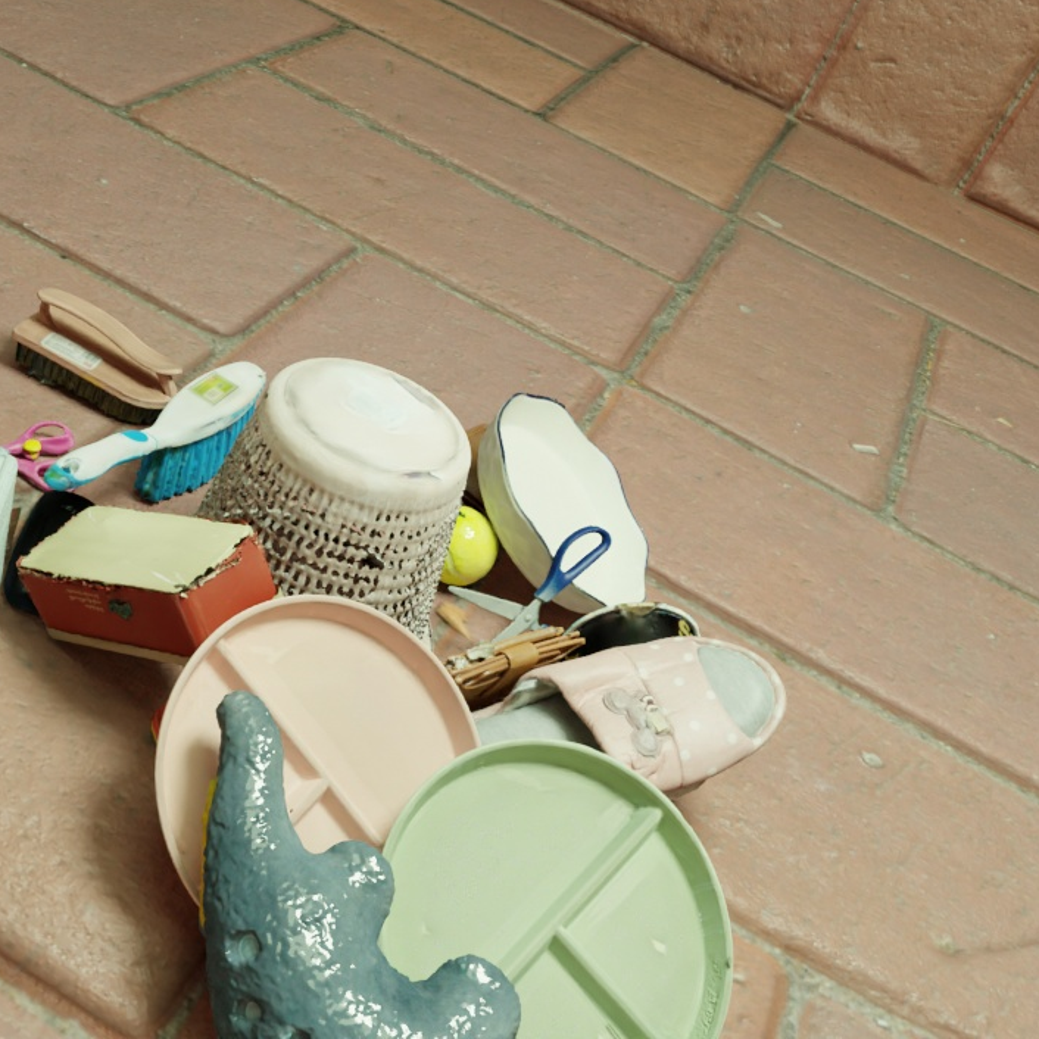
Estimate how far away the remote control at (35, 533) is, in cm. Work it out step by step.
Edge pixels: (71, 491), (12, 607)
Real size parallel to the image plane ~ 9.5 cm
Size in the image = sqrt((71 - 12)**2 + (607 - 491)**2) = 130 px
Focal length ~ 1350 px
Distance from the camera = focal length * real size / size in the image = 1350 * 9.5 / 130 = 98.7 cm
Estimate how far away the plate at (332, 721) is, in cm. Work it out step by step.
Edge pixels: (156, 803), (466, 701)
Real size parallel to the image plane ~ 20.0 cm
Size in the image = sqrt((466 - 156)**2 + (803 - 701)**2) = 326 px
Distance from the camera = focal length * real size / size in the image = 1350 * 20.0 / 326 = 82.8 cm
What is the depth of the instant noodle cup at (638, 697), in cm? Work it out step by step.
Edge pixels: (665, 605), (665, 792)
Real size parallel to the image plane ~ 13.9 cm
Size in the image = 792 - 605 = 187 px
Distance from the camera = focal length * real size / size in the image = 1350 * 13.9 / 187 = 100.3 cm
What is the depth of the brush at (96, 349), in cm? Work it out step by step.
Edge pixels: (23, 320), (171, 399)
Real size parallel to the image plane ~ 14.2 cm
Size in the image = sqrt((171 - 23)**2 + (399 - 320)**2) = 168 px
Distance from the camera = focal length * real size / size in the image = 1350 * 14.2 / 168 = 114.1 cm
